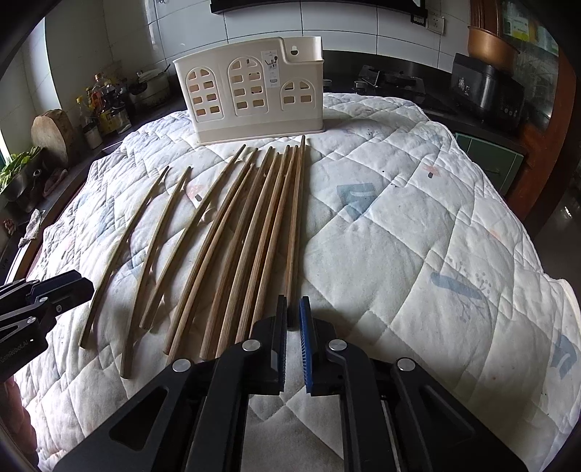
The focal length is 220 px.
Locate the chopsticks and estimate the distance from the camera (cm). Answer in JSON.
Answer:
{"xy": [238, 236], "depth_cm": 16.7}

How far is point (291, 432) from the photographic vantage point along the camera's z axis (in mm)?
88

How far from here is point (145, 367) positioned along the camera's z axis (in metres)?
0.109

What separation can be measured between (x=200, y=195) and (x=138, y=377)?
17.5 cm

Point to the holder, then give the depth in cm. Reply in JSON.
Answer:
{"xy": [254, 87], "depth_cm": 22.3}

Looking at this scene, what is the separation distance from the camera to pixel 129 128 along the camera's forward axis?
58.2cm

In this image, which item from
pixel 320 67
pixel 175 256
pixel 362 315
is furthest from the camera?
pixel 320 67

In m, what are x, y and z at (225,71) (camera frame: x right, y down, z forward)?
(-0.078, -0.214, 0.201)

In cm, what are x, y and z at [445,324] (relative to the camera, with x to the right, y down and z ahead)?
(10.2, 5.0, 11.4)

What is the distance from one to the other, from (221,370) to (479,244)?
21.4 centimetres

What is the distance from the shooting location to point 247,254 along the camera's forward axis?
15.5cm

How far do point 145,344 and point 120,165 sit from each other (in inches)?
14.45

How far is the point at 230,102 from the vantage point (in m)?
0.238

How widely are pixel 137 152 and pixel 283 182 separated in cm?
33.7

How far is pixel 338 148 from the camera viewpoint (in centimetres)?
24.8

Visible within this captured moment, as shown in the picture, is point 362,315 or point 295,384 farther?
point 362,315

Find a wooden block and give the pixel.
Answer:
(55, 131)

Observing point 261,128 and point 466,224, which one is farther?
point 261,128

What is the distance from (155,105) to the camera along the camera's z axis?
69.7 cm

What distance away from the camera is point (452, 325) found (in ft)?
0.368
